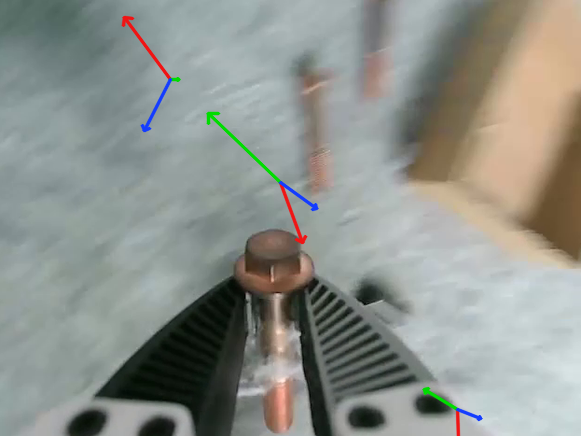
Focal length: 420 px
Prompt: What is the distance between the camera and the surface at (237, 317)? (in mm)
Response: 108

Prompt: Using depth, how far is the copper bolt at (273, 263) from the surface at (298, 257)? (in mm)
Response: 8

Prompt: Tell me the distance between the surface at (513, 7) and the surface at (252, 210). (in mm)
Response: 240

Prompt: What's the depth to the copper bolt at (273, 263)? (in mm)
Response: 107

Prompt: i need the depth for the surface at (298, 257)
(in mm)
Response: 111

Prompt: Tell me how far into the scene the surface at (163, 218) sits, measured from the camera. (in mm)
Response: 232

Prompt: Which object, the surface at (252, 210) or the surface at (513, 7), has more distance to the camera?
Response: surface at (513, 7)

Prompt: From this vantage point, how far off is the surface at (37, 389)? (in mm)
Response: 215

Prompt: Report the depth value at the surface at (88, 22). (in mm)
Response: 210

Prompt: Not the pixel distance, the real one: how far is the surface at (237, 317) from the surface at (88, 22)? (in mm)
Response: 182

